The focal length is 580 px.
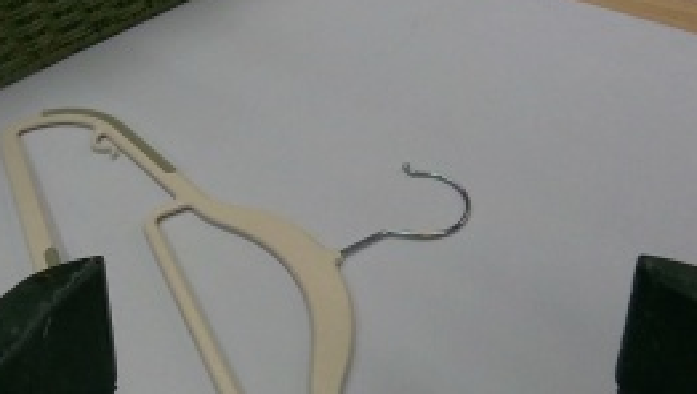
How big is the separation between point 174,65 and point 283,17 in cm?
9.6

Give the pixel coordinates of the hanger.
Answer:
[283, 299]

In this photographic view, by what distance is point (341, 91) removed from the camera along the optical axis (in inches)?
14.74

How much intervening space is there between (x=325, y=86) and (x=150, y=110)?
11.4 cm

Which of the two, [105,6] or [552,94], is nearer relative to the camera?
[552,94]

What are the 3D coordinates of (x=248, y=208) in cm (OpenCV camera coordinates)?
(-5.2, 0.6, 29.7)

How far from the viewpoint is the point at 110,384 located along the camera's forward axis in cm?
8.7

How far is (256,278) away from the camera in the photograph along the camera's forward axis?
26.5 cm

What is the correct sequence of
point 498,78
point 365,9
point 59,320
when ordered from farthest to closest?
1. point 365,9
2. point 498,78
3. point 59,320

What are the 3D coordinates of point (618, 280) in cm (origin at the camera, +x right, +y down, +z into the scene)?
(11.7, 3.7, 25.5)

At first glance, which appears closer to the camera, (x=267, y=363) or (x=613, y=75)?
(x=267, y=363)

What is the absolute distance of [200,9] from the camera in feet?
1.547

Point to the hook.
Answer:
[466, 206]

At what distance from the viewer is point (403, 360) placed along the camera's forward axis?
230mm

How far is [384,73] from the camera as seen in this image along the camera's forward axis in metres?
0.387

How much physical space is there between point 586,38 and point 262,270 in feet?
0.914

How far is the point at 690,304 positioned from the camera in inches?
3.22

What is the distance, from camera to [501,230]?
28.0 centimetres

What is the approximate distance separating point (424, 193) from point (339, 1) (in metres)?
0.229
